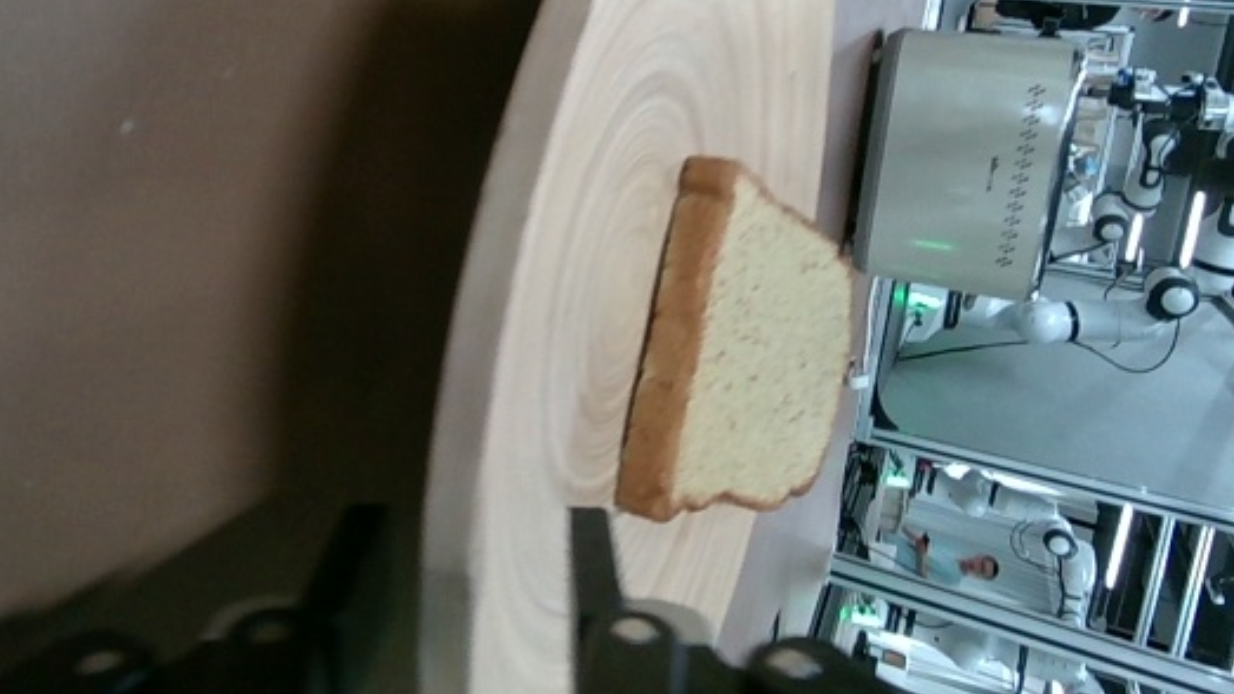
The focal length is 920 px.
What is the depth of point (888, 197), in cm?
85.1
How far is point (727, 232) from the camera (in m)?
0.28
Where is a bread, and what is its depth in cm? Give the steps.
Location: (742, 345)
Edges: (712, 505), (778, 203)
Span in pixels = √((778 − 712)² + (505 − 203)²) = 309 px
Actual span ≈ 10.7 cm
Depth = focal length × actual span ÷ span in pixels = 920 × 10.7 ÷ 309 = 31.9 cm
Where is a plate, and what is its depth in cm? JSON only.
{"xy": [647, 109], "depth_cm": 24.6}
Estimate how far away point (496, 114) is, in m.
0.20
